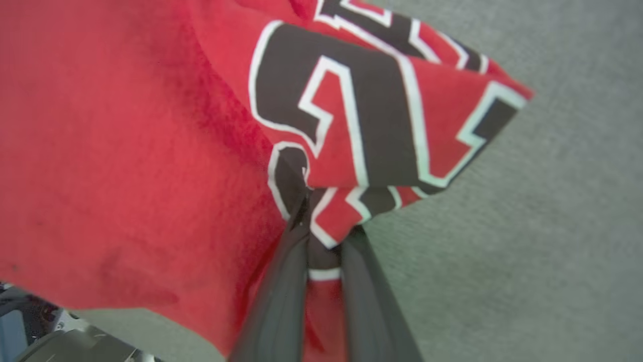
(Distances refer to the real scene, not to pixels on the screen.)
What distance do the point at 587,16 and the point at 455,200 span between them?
0.360 ft

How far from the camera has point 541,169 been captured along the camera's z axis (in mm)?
111

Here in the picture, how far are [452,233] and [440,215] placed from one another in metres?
0.011

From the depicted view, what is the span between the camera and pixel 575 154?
0.112m

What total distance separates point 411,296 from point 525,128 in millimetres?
94

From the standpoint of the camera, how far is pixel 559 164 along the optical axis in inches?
4.39

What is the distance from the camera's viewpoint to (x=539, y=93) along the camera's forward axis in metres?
0.108

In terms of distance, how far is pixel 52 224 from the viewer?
0.382 ft

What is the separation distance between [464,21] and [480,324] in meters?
0.144

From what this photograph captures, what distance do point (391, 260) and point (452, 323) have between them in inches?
1.90

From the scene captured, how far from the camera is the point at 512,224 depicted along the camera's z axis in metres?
0.114

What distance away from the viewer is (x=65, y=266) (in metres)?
0.119

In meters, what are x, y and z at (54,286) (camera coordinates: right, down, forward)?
(-0.139, 0.057, 0.122)

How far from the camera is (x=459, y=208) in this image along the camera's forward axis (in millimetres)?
112

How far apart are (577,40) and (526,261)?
108 mm

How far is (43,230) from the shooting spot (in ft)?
0.383

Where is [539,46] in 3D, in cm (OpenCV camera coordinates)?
(10.0, -6.0, 10.7)

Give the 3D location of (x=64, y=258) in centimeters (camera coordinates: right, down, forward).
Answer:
(-12.8, 4.0, 11.8)
